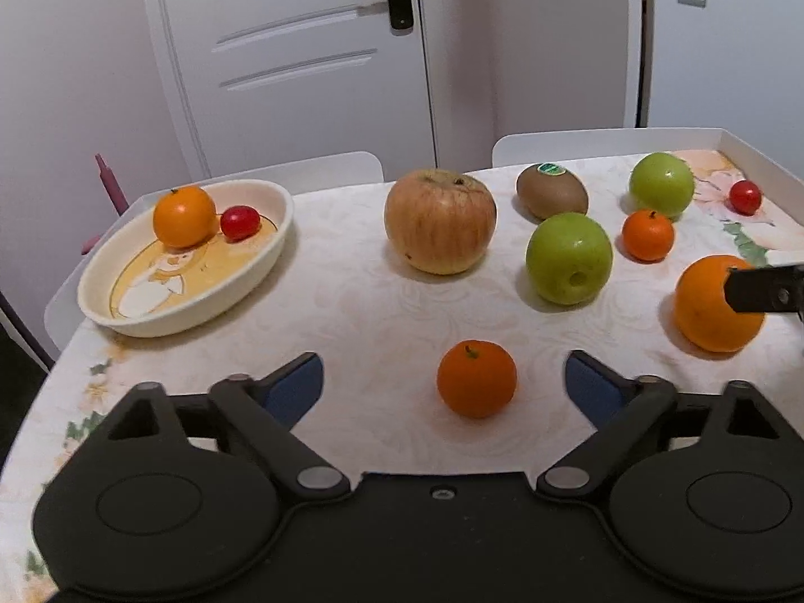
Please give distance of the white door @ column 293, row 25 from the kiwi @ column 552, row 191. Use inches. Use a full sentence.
The straight-line distance between the white door @ column 293, row 25 and the kiwi @ column 552, row 191 is 42.0 inches.

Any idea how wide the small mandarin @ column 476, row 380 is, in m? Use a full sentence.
The breadth of the small mandarin @ column 476, row 380 is about 0.037 meters.

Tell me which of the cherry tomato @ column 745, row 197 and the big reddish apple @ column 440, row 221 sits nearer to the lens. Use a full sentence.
Comparing the cherry tomato @ column 745, row 197 and the big reddish apple @ column 440, row 221, the smaller distance from the camera belongs to the big reddish apple.

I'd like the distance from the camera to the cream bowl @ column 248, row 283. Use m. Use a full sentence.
The z-distance from the camera to the cream bowl @ column 248, row 283 is 0.256 meters.

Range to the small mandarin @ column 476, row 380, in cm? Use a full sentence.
In camera coordinates, the small mandarin @ column 476, row 380 has a depth of 17.9 centimeters.

